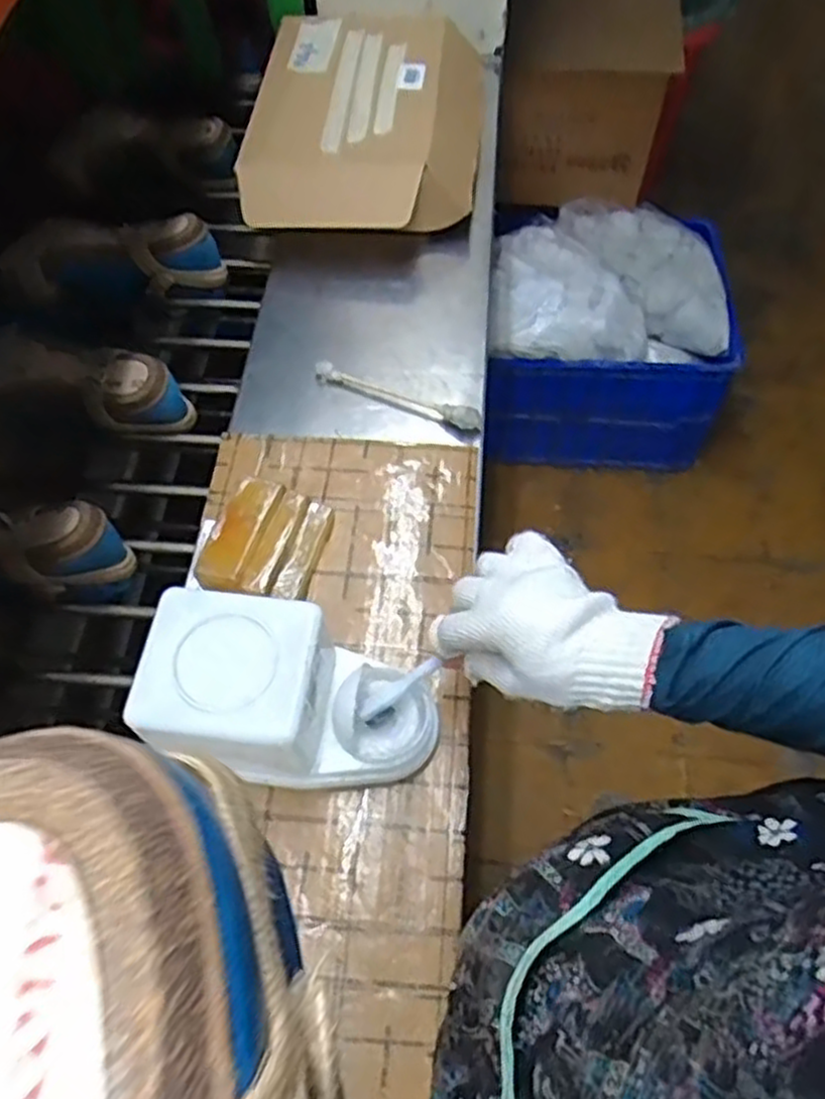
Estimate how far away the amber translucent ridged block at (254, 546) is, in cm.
61.6
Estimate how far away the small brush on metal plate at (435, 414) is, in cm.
71.6
